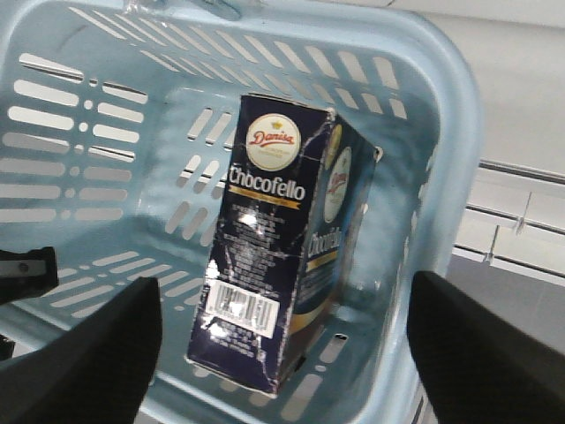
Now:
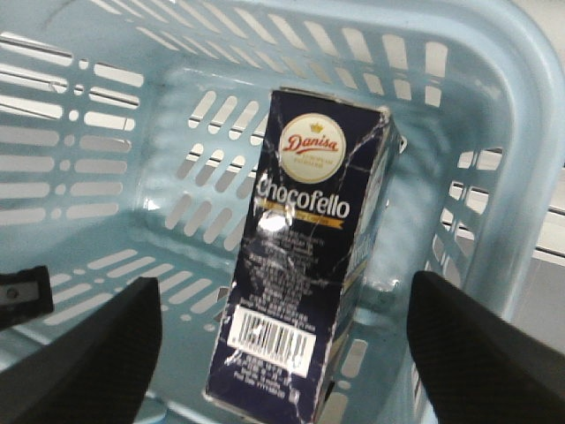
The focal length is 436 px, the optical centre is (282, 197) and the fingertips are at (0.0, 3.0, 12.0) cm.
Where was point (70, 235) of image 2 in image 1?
[77, 235]
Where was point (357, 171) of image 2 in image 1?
[310, 161]
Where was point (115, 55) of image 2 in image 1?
[121, 75]
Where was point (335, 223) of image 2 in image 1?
[293, 204]
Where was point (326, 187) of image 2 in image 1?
[284, 174]
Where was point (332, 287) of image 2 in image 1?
[291, 259]
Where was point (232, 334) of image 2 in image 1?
[209, 303]
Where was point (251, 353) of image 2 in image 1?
[225, 319]
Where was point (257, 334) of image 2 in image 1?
[230, 302]
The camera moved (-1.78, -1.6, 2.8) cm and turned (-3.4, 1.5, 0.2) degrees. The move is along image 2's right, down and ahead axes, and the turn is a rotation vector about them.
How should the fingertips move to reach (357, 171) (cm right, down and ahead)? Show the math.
In image 1: (310, 161)
Lens distortion: small
Without the rotation = (310, 161) rotated by (3.4, -1.5, -0.2) degrees = (299, 135)
Parallax in x = 299 - 357 = -58 px
Pixels from centre = 299 - 282 = 17 px
Depth = (focal length * move right - pixels from centre * move ahead) / parallax = (436 * (-1.78) - 17 * 2.8) / (-58) = (-776.08 - 47.6) / (-58) = -823.68 / (-58) = 14.2 cm
Right of the camera = (x - centre x) * depth / focal length = (357 - 282) * 14.2 / 436 = 2.4 cm
Down from the camera = (y - centre y) * depth / focal length = (171 - 197) * 14.2 / 436 = -0.8 cm
Offset = (right, down, depth) - fingertips = (2.4, -0.8, 14.2) - (0.0, 3.0, 12.0) = (2.4, -3.8, 2.2) cm
Between the fingers? no
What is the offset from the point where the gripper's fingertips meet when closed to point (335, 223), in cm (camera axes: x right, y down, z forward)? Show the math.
In image 1: (293, 204)
Lens distortion: small
Without the rotation = (293, 204) rotated by (3.4, -1.5, -0.2) degrees = (282, 178)
Parallax in x = 282 - 335 = -53 px
Pixels from centre = 282 - 282 = 0 px
Depth = (focal length * move right - pixels from centre * move ahead) / parallax = (436 * (-1.78) - 0 * 2.8) / (-53) = (-776.08 - 0) / (-53) = -776.08 / (-53) = 14.6 cm
Right of the camera = (x - centre x) * depth / focal length = (335 - 282) * 14.6 / 436 = 1.8 cm
Down from the camera = (y - centre y) * depth / focal length = (223 - 197) * 14.6 / 436 = 0.9 cm
Offset = (right, down, depth) - fingertips = (1.8, 0.9, 14.6) - (0.0, 3.0, 12.0) = (1.8, -2.1, 2.6) cm
Between the fingers? no
